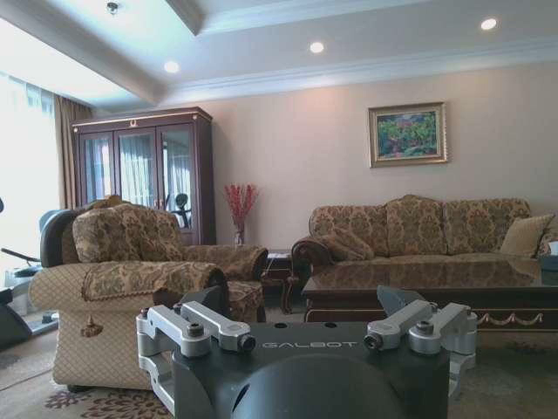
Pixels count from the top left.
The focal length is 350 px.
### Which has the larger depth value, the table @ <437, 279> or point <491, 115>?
I think point <491, 115>.

